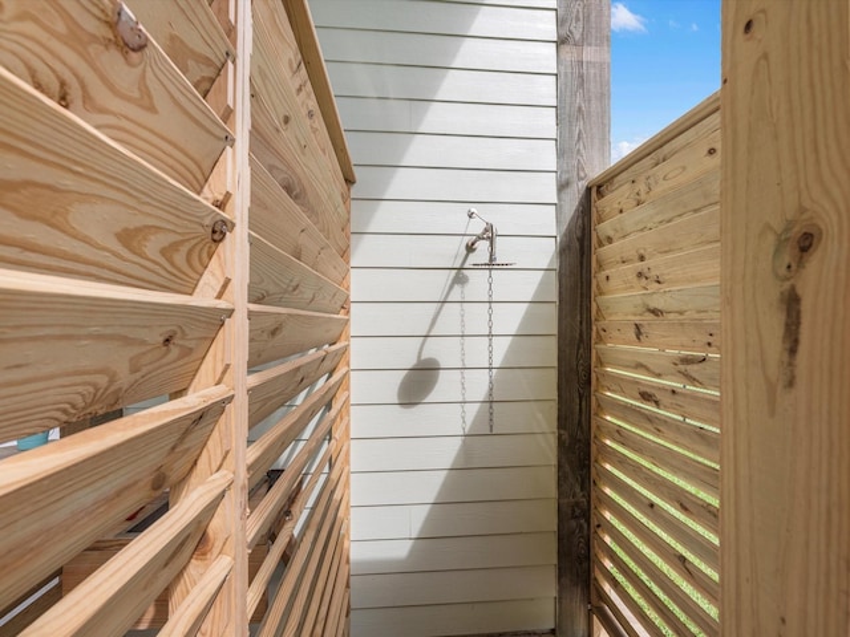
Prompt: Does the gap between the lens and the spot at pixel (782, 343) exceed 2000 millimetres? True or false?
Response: false

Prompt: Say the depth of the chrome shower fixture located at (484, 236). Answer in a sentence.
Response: The chrome shower fixture located at (484, 236) lies at roughly 2197 millimetres from the camera.

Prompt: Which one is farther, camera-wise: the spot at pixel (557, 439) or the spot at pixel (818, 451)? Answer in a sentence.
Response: Between the spot at pixel (557, 439) and the spot at pixel (818, 451), the greater distance from the camera belongs to the spot at pixel (557, 439).

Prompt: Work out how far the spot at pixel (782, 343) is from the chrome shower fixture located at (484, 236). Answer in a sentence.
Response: The real-world distance between the spot at pixel (782, 343) and the chrome shower fixture located at (484, 236) is approximately 1510 millimetres.

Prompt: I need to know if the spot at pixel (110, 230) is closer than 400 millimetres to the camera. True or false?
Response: false

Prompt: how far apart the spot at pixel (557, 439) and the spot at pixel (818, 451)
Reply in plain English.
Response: Straight-line distance, the spot at pixel (557, 439) to the spot at pixel (818, 451): 1692 millimetres.

